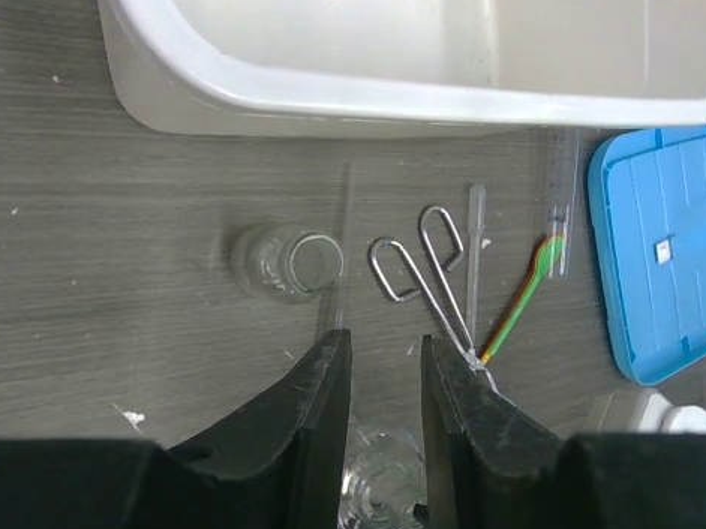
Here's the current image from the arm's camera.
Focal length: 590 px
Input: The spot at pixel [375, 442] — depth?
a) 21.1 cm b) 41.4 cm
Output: b) 41.4 cm
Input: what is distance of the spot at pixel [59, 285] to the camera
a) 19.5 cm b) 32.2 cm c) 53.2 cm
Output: b) 32.2 cm
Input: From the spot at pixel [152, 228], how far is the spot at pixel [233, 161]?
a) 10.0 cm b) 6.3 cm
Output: b) 6.3 cm
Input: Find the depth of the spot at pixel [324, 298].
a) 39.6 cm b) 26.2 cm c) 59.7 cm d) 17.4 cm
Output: a) 39.6 cm
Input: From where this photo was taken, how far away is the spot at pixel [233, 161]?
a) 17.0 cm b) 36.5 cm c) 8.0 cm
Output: b) 36.5 cm
